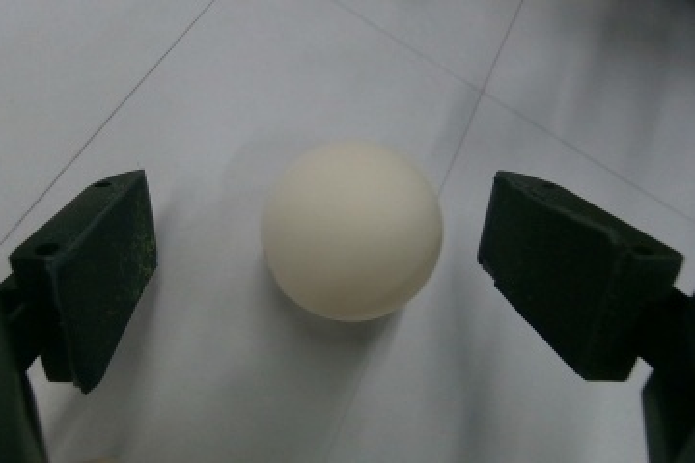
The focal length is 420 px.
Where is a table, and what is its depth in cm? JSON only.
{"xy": [76, 87], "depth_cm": 11.4}
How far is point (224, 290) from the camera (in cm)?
10.6
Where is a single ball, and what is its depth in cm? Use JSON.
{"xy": [352, 230], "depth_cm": 7.7}
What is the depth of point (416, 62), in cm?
14.5
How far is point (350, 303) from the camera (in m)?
0.08
